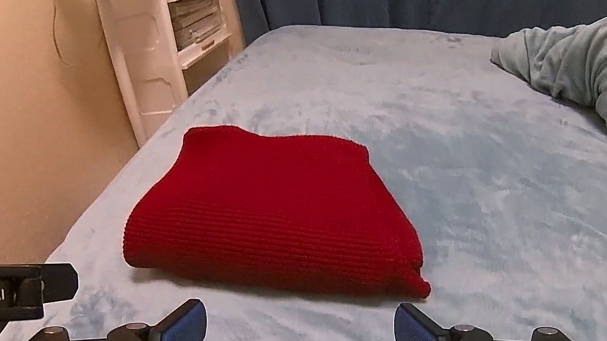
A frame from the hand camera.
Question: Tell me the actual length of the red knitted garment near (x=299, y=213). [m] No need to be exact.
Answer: roughly 0.31m

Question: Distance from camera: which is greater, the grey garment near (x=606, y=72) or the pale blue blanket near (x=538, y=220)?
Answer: the grey garment

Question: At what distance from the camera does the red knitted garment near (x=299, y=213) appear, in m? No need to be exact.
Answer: roughly 0.37m

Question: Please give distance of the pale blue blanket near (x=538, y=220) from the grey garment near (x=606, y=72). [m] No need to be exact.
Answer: roughly 0.47m

